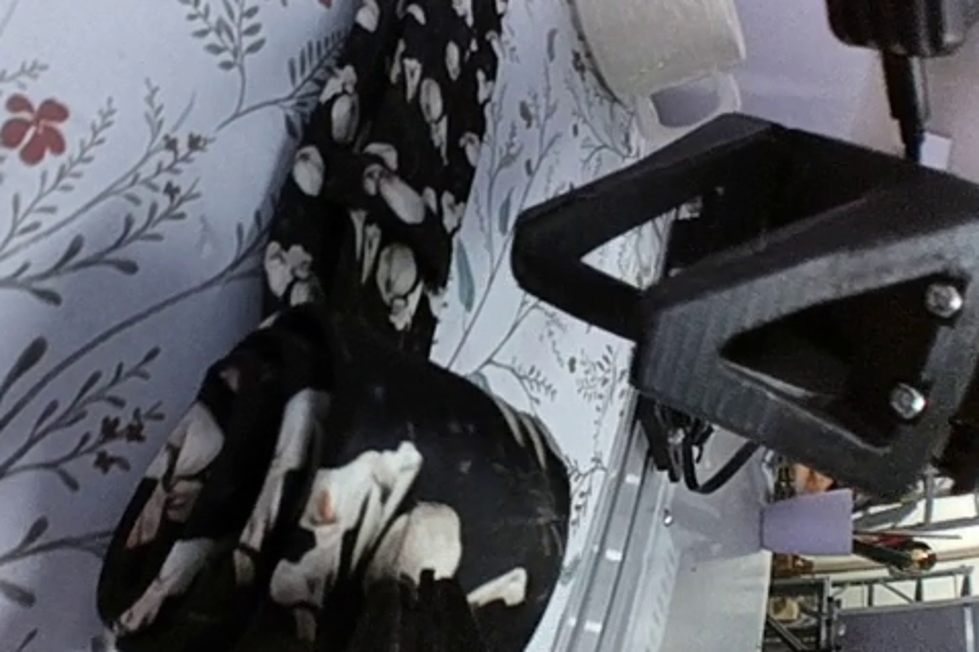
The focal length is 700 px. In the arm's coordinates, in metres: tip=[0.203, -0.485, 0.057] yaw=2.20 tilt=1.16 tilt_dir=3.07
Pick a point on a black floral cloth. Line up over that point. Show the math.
Black floral cloth: pixel (373, 197)
Going straight down, the gripper lands at: (194, 569)
Offset right in the picture ≈ 0.033 m
Offset up in the picture ≈ 0.084 m
Picture right, in the arm's axes = (cos(yaw), sin(yaw)) = (cos(2.20), sin(2.20)) = (-0.589, 0.808)
Picture up, in the arm's axes = (-sin(yaw), cos(yaw)) = (-0.808, -0.589)
Move = offset right × picture right + offset up × picture up = 0.033 × (-0.589, 0.808) + 0.084 × (-0.808, -0.589) = (-0.087, -0.023) m
Target = tip + move = (0.203, -0.485) + (-0.087, -0.023) = (0.116, -0.508) m
Distance to move = √((-0.087)² + (-0.023)²) = 0.090 m
Lined up already (within 0.02 m)? 0.090 ≥ 0.02, so no
